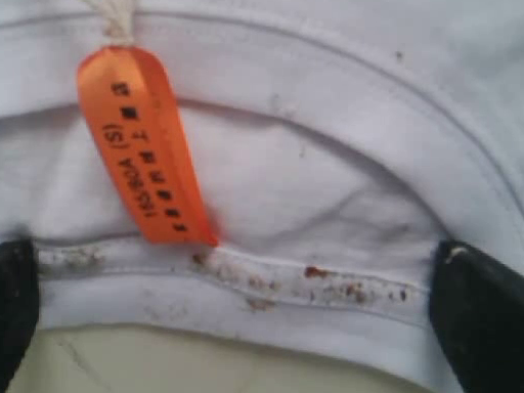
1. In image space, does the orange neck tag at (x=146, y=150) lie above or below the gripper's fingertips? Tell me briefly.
The orange neck tag at (x=146, y=150) appears above the gripper's fingertips in the shot.
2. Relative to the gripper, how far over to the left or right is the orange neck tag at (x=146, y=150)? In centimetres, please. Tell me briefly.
Should be 1.8 centimeters to the left.
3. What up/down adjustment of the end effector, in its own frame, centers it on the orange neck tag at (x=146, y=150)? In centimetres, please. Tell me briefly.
3.6 centimeters up.
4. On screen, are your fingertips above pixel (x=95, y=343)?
Yes.
